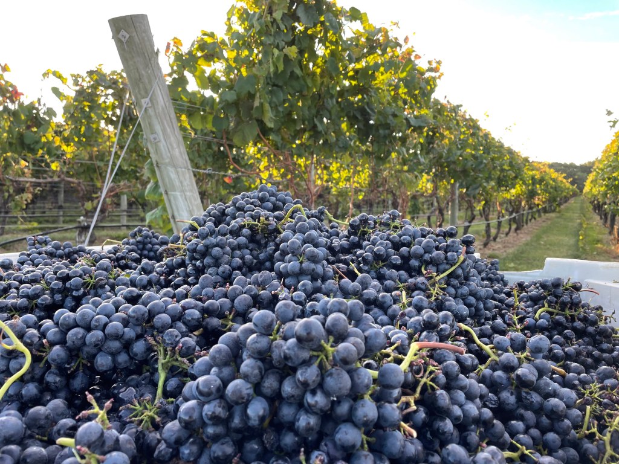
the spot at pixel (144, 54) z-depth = 2.30m.
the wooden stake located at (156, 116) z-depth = 2.38m.
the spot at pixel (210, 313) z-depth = 1.30m.
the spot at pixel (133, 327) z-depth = 1.23m.
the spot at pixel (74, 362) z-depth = 1.21m.
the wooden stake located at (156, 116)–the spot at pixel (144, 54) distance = 0.32m.
